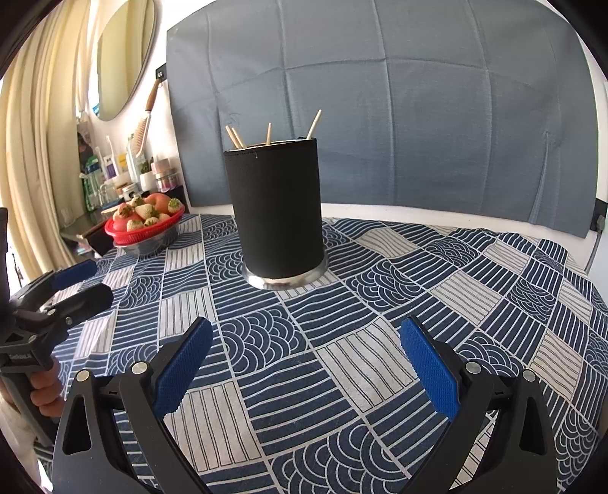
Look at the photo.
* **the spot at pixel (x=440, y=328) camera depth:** 7 inches
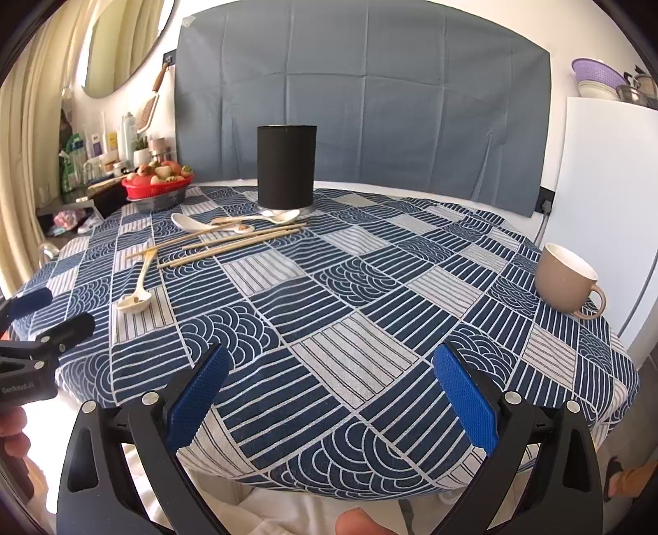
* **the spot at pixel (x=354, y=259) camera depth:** 12 inches
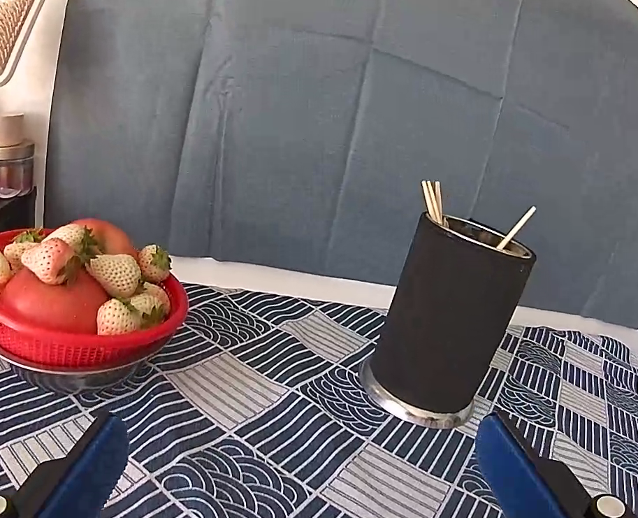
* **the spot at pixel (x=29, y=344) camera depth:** 8 inches
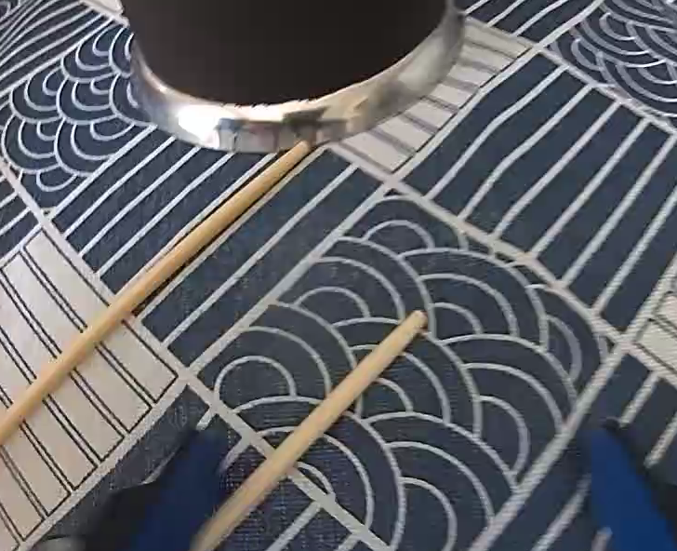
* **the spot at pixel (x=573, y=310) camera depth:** 5 inches
